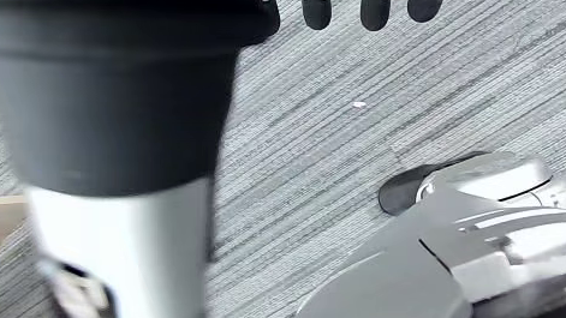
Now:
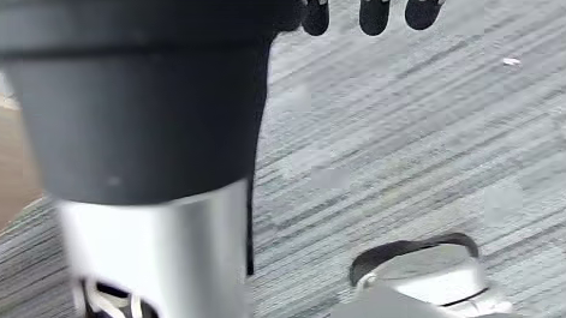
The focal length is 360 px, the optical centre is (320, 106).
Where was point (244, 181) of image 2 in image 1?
on the gripper
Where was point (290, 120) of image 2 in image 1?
hidden
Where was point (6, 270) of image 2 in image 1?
out of view
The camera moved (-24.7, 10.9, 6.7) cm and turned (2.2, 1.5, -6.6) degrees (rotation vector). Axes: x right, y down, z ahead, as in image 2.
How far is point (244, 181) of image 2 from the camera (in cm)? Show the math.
Same point in image 1: it moves with the camera, so can't triangulate
Estimated depth: about 6.2 cm
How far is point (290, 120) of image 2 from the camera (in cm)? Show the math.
Same point in image 1: hidden, so can't triangulate
Estimated depth: about 63.3 cm
